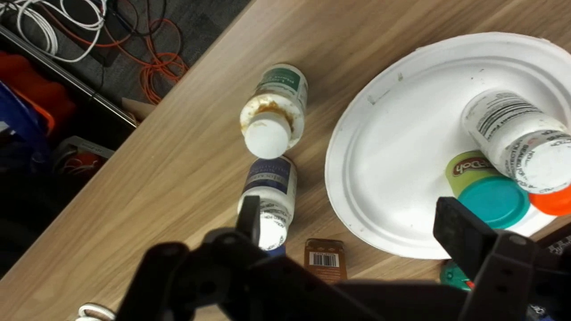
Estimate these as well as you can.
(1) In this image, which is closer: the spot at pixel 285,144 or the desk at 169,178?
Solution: The spot at pixel 285,144 is closer.
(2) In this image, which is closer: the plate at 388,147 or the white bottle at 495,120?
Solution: The white bottle is closer.
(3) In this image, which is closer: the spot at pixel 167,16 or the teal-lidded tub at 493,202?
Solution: The teal-lidded tub at 493,202 is closer.
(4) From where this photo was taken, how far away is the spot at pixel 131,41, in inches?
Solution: Looks like 52.7 inches.
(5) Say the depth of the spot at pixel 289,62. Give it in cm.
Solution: That's 26.3 centimetres.
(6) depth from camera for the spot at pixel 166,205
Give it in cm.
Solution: 35.2 centimetres or so.
